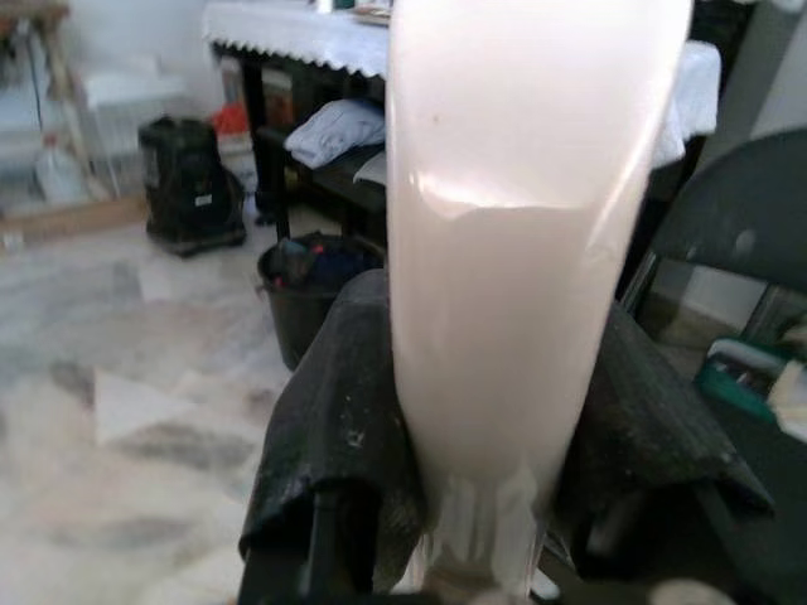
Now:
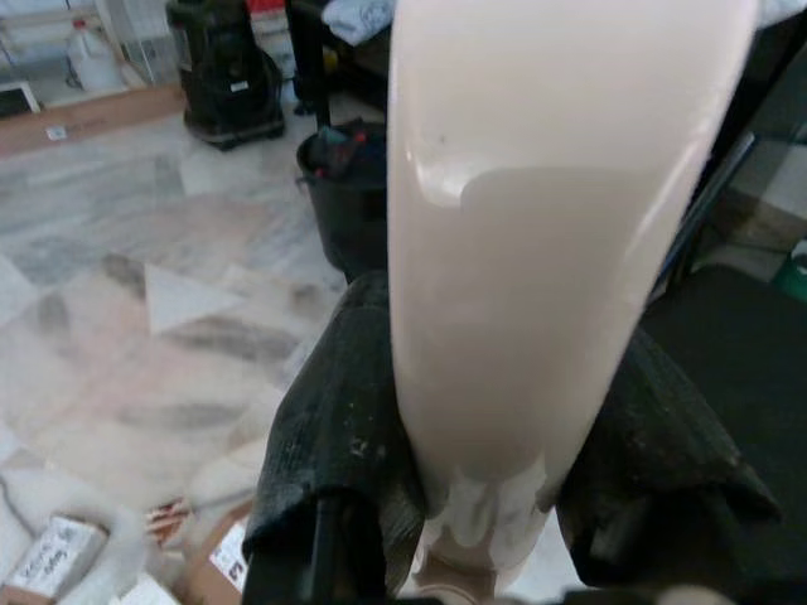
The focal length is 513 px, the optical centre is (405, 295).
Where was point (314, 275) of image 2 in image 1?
[271, 380]
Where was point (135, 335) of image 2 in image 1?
[80, 446]
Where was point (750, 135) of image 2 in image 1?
[653, 255]
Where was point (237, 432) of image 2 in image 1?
[186, 551]
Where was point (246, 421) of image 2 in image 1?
[197, 537]
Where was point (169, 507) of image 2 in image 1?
out of view
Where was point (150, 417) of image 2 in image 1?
[90, 536]
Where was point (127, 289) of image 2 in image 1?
[75, 397]
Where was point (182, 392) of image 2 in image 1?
[127, 506]
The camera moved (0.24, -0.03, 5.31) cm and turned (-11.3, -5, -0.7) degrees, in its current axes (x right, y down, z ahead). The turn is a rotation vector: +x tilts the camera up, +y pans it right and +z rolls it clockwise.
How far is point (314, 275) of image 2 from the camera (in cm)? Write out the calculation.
In image 1: (271, 380)
Lens distortion: small
Corrected for the turn = (271, 380) rotated by (11.3, 5, 0.7) degrees = (319, 276)
Shift in x = 319 - 314 = 5 px, too small to triangulate
Depth ~ 121.1 cm
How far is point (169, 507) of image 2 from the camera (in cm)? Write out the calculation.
In image 1: out of view, so can't triangulate
Depth ~ 80.1 cm
